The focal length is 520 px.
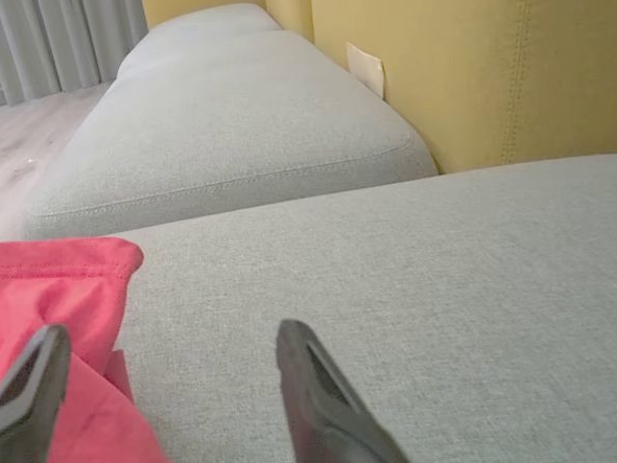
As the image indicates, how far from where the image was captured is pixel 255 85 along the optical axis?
0.934m

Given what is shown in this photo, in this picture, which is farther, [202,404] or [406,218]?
[406,218]

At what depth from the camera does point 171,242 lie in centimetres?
41.2

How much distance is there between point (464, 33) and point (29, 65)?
3.548 metres

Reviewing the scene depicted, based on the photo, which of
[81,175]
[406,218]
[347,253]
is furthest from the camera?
[81,175]

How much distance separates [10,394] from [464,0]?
66.3cm

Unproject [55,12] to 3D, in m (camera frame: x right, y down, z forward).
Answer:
(-1.642, -1.473, 3.285)

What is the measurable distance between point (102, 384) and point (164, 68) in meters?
1.148

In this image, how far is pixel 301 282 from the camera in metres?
0.335

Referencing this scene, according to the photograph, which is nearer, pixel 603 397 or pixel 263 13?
pixel 603 397

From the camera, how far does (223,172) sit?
663 mm

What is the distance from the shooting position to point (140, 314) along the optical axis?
312mm

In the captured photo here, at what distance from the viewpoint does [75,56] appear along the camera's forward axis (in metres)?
3.426

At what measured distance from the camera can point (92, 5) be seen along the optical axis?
10.956ft

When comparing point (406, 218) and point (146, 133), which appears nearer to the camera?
point (406, 218)

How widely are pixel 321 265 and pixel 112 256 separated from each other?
169 millimetres

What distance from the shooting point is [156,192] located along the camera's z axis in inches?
25.49

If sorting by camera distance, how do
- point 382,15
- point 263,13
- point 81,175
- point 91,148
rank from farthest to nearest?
point 263,13
point 382,15
point 91,148
point 81,175

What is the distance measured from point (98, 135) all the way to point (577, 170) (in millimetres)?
651

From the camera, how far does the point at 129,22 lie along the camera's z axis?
3437 millimetres

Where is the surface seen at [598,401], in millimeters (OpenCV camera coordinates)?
(121, 73, 248)

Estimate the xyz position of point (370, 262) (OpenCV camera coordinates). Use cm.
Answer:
(3.8, 2.1, 35.5)

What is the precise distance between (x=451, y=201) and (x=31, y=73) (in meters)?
3.741
